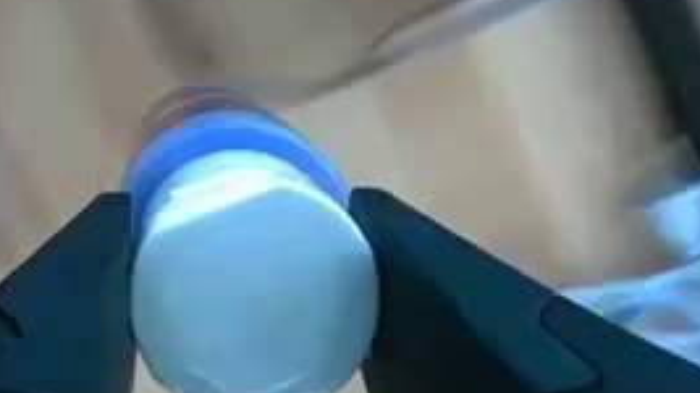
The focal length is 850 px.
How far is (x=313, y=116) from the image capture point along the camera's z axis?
300 millimetres

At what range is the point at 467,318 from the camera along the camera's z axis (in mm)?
77

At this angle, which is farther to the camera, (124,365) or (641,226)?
(641,226)

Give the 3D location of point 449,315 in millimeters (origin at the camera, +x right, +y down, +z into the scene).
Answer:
(8, 10, 80)

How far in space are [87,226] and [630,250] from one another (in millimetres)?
278

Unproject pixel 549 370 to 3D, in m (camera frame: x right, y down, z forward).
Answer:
(0.014, 0.013, 0.070)

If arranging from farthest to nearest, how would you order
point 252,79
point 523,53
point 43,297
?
point 523,53, point 252,79, point 43,297

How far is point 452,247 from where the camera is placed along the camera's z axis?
9.3 cm

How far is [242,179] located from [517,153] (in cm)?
24.0

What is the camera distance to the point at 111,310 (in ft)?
0.257

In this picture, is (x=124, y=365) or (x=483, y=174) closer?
(x=124, y=365)

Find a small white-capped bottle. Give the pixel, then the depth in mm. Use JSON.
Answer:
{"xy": [250, 281], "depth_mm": 92}

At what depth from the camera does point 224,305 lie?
0.092 metres

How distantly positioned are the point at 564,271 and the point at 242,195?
258 mm

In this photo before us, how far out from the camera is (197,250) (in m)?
0.091

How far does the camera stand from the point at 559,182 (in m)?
0.328

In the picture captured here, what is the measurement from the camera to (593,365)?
7.1 centimetres
